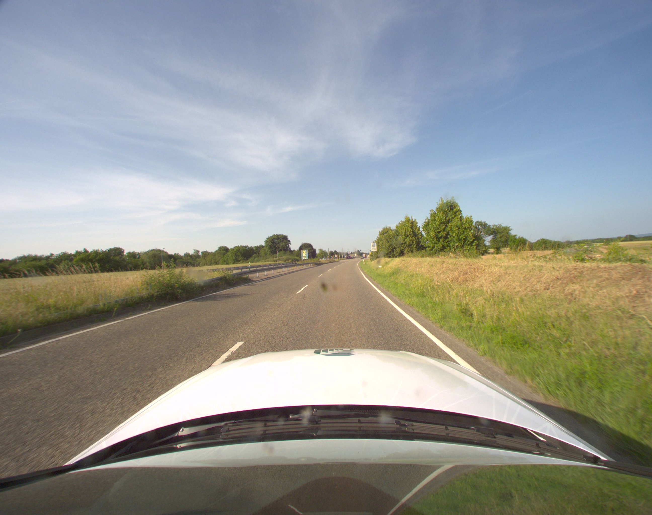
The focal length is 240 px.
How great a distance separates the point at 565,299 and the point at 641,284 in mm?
890

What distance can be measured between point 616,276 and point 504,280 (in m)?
2.23

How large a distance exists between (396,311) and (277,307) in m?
3.54

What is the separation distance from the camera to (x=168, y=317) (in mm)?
6287

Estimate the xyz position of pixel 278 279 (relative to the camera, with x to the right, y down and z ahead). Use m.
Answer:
(-3.66, 1.63, 16.97)

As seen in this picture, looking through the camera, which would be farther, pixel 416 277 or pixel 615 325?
pixel 416 277

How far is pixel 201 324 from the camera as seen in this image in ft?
18.6

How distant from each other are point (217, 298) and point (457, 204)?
58.3ft

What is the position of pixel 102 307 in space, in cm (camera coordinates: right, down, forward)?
(-608, 136, 649)

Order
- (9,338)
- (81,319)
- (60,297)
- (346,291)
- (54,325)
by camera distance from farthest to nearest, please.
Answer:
1. (346,291)
2. (60,297)
3. (81,319)
4. (54,325)
5. (9,338)

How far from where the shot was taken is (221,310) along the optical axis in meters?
7.21

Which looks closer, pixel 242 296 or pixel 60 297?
pixel 60 297

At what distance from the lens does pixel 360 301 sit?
834 cm

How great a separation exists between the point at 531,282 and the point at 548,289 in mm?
683

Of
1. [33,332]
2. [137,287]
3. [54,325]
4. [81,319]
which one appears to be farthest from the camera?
[137,287]

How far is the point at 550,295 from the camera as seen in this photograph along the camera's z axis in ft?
15.2

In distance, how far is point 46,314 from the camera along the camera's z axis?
17.6 ft

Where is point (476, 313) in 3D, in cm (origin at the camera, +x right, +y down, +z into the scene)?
(329, 129, 550)

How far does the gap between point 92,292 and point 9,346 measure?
10.9ft

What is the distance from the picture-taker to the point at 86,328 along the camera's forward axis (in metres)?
5.49

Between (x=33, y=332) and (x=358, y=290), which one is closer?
(x=33, y=332)

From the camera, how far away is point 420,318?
6.02m

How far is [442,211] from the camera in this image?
732 inches
